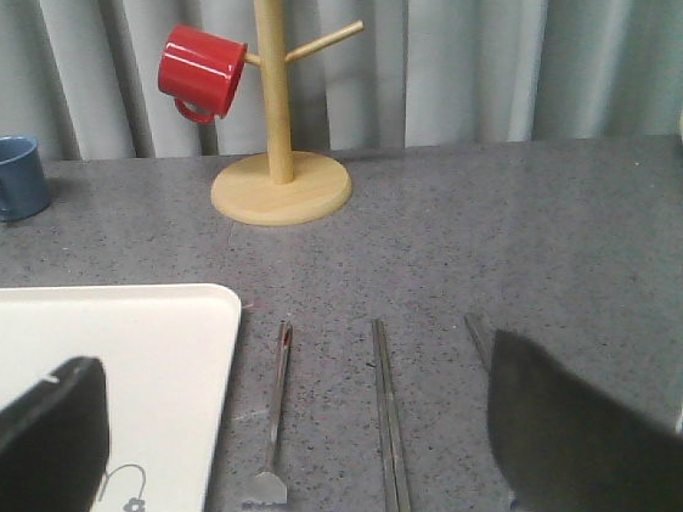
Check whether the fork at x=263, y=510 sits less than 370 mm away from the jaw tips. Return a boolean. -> True
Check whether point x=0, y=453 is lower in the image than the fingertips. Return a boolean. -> True
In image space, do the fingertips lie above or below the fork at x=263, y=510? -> Above
